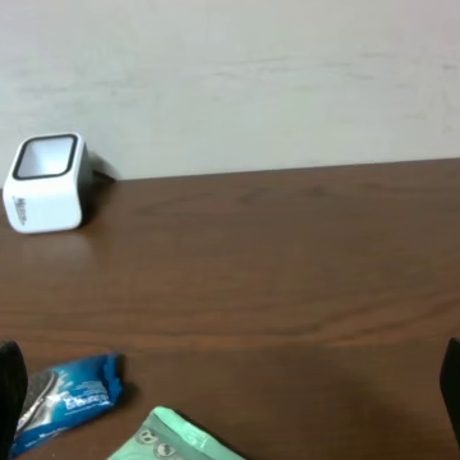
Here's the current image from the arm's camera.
Seen from the wrist camera, if the arm fetches the blue Oreo packet seen at <73, 390> and brings it back to the gripper's starting point, is the trip out a move to the left? Yes
To keep the blue Oreo packet seen at <73, 390> from colliding with the pale green packet seen at <170, 440>, which sideways direction in the image should it not be moved, right or left? Right
